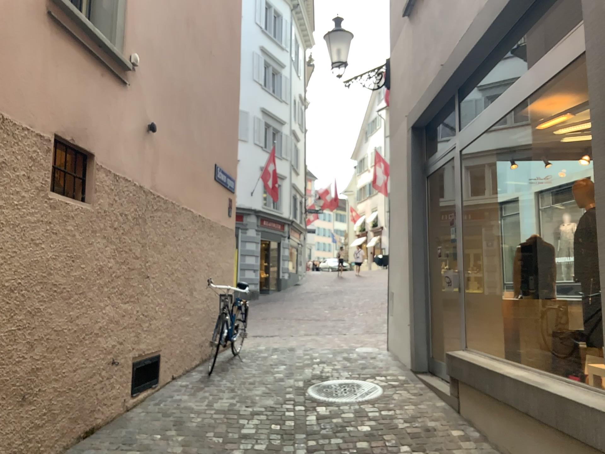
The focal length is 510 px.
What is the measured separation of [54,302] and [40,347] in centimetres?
28

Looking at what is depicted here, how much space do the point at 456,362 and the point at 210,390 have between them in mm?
2215

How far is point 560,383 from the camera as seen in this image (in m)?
2.77

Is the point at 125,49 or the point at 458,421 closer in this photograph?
the point at 458,421

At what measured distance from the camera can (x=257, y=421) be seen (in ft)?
12.8

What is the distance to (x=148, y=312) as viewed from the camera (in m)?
4.57

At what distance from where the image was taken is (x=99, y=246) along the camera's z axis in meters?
3.69

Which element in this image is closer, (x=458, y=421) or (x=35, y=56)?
(x=35, y=56)

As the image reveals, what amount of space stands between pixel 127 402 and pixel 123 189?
1.71m

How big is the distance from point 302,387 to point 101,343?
1978mm

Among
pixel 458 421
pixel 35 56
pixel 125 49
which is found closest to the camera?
pixel 35 56

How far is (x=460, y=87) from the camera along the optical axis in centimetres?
430

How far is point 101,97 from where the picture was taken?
3758 mm

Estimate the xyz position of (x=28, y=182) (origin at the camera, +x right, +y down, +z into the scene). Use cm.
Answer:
(-152, -26, 290)

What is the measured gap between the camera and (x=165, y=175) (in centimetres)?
496

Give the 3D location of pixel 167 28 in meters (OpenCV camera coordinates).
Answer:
(-1.24, -1.90, 4.89)

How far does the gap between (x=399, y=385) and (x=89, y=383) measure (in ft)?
9.11

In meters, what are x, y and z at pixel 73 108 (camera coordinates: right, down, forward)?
(-1.48, -0.78, 3.38)

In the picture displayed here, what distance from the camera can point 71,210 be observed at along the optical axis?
333 centimetres

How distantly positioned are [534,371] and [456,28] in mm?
2747

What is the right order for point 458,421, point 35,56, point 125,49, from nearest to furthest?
1. point 35,56
2. point 458,421
3. point 125,49

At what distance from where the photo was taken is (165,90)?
4.92 m
